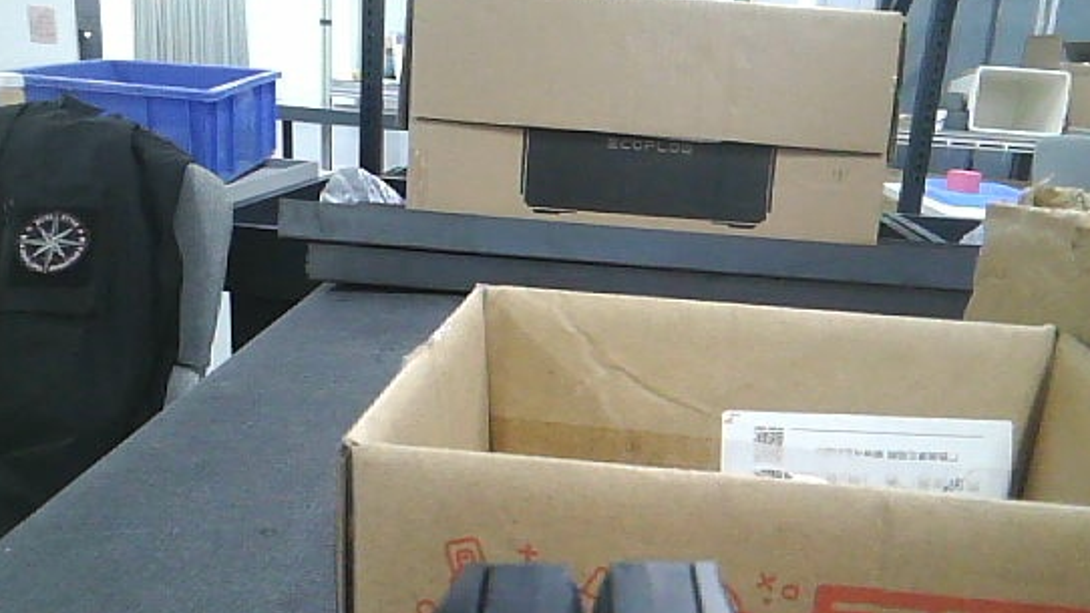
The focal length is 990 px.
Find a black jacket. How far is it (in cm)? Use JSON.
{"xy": [61, 310], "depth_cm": 108.5}
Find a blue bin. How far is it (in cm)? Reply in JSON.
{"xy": [153, 109], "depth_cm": 156.4}
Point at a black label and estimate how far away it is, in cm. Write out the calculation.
Position in the image: (648, 177)
Edge pixels: (526, 168), (771, 186)
Apparent size = sqrt((771 - 526)**2 + (186 - 168)**2) = 246 px
Physical size ~ 24.3 cm
Distance from the camera = focal length * physical size / apparent size = 990 * 24.3 / 246 = 97.8 cm
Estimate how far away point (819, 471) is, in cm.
35.1
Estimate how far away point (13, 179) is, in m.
1.11
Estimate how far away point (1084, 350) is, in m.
0.33
